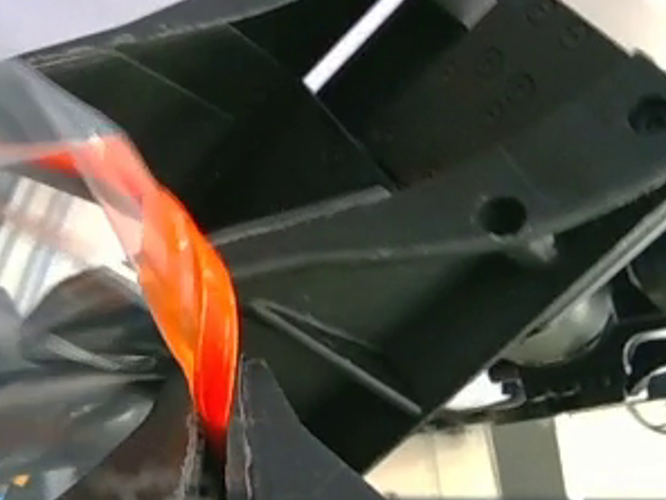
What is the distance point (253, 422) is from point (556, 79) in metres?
0.116

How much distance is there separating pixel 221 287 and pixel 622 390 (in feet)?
0.704

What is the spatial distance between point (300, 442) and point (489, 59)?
4.81 inches

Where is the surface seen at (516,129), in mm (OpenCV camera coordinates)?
(38, -25, 192)

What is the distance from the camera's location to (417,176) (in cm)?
19.9

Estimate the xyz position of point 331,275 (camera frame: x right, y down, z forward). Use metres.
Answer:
(-0.001, 0.005, 0.159)

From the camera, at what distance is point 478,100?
0.649 feet

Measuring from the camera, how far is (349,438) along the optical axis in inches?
7.19

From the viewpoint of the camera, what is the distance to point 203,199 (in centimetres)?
21.9

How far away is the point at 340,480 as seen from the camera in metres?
0.092

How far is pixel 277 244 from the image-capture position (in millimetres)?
150

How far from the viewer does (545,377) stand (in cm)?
31.4

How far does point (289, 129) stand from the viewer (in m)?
0.214

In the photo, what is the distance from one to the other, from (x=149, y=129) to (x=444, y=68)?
6.8 cm

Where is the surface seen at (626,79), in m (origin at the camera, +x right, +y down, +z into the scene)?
(0.054, -0.032, 0.171)

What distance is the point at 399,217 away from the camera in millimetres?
158
